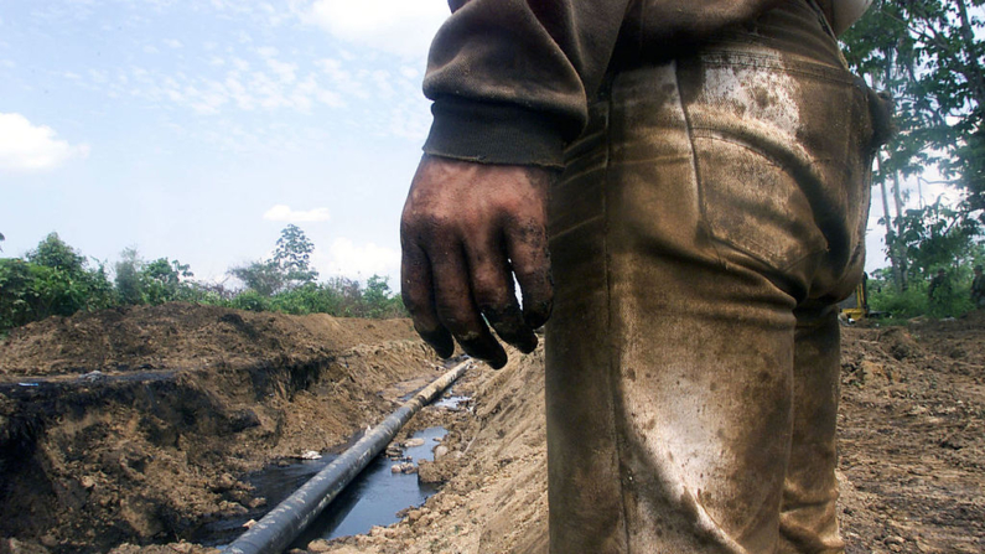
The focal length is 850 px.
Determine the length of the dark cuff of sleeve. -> 0.100 metres
